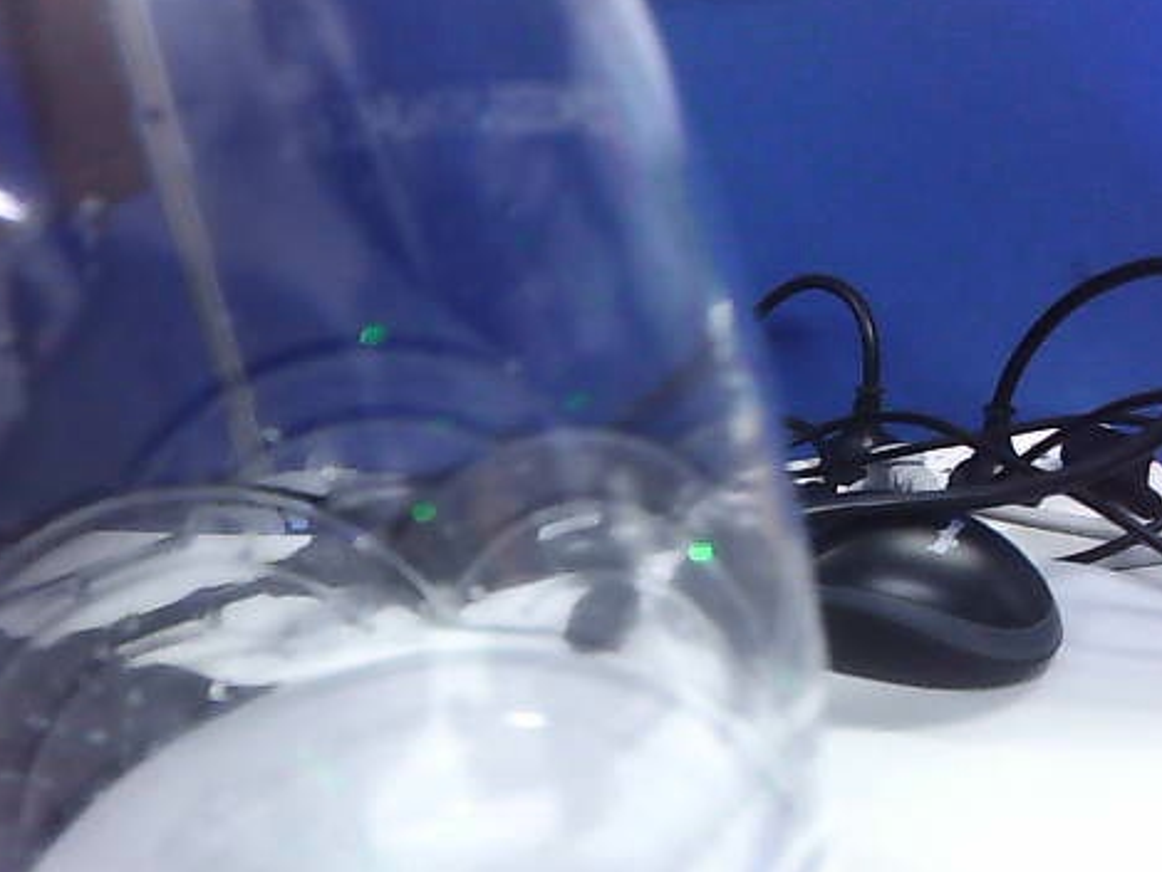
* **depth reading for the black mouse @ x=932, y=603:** 27.8 cm.
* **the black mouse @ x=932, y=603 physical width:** 5.7 cm.
